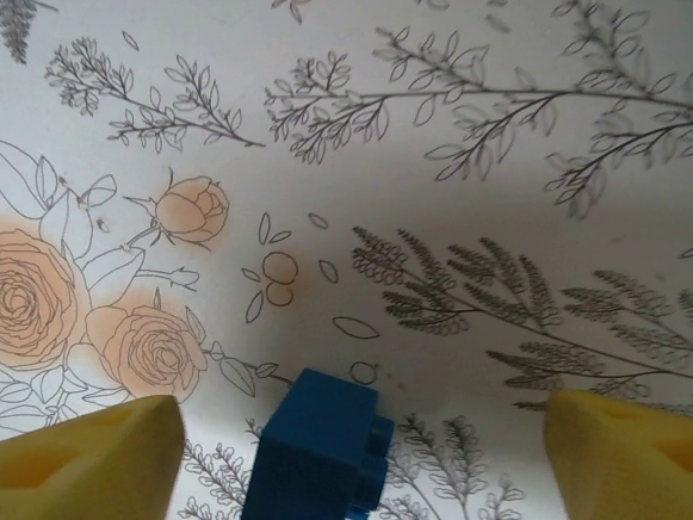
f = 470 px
Query: How far should the hand move laterally to line up with the blue lego at (317, 453) in cm?
Result: left: 0.9 centimetres
